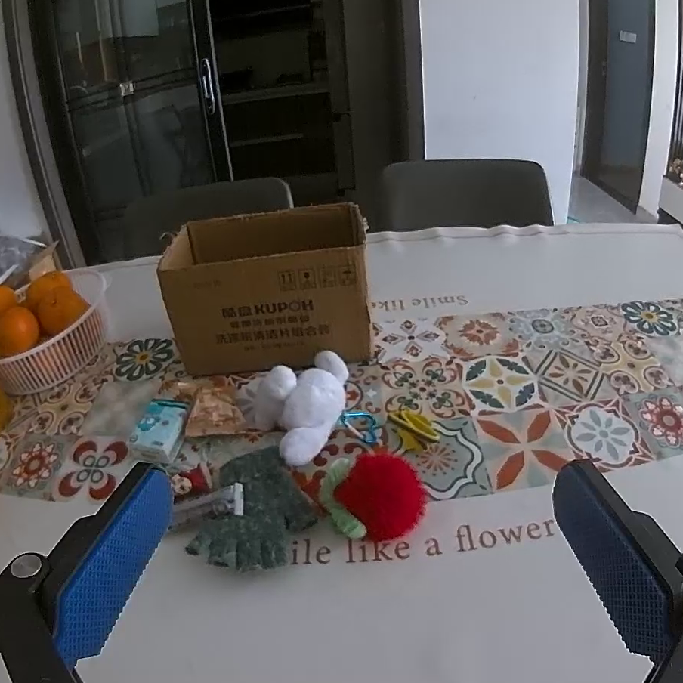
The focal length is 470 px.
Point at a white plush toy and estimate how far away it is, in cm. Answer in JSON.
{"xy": [305, 407], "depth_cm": 44.2}
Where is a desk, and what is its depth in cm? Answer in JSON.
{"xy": [430, 641], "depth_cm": 29.0}
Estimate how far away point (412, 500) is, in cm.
35.9
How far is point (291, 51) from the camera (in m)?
3.076
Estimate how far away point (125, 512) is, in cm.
8.7
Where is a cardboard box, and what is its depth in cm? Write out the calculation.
Pixel: (271, 294)
Edges: (163, 302), (367, 281)
Apparent span = √((367 − 163)² + (302 − 281)²) = 205 px
Real span ≈ 23.1 cm
Distance = focal length × real span ÷ apparent span = 470 × 23.1 ÷ 205 = 53.0 cm
